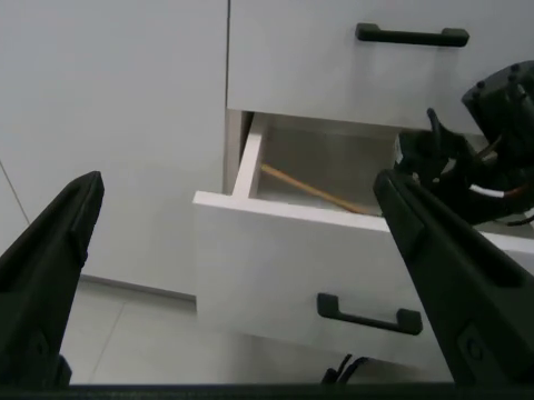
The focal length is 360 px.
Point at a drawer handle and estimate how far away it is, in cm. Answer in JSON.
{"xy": [453, 38], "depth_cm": 34.5}
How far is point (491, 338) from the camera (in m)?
0.076
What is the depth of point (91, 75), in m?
0.466
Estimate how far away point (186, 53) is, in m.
0.424
